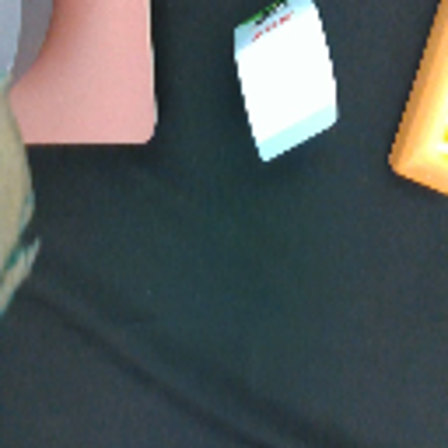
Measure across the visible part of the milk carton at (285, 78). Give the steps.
Actual size: about 5.1 cm
Opposite edges: (241, 88), (330, 68)
Size in the image = sqrt((330 - 241)^2 + (88 - 68)^2) = 91 px
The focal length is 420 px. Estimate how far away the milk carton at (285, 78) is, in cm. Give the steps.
Distance = focal length * actual size / size in the image = 420 * 5.1 / 91 = 23.5 cm
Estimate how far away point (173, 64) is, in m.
0.298
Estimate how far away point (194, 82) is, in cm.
30.2
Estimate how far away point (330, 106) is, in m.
0.247
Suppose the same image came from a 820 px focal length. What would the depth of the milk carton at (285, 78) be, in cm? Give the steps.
Distance = focal length * actual size / size in the image = 820 * 5.1 / 91 = 46.0 cm
